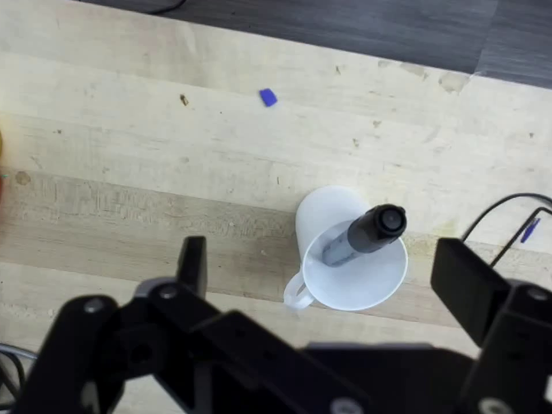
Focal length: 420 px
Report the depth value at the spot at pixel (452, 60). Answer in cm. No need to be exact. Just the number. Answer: 126
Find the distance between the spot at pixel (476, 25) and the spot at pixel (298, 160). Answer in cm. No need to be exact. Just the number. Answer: 113
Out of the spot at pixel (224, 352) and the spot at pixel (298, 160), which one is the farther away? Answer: spot at pixel (298, 160)
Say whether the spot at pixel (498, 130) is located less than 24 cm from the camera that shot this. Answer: no
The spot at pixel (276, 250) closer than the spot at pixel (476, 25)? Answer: yes
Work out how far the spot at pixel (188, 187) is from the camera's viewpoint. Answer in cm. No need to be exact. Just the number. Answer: 35
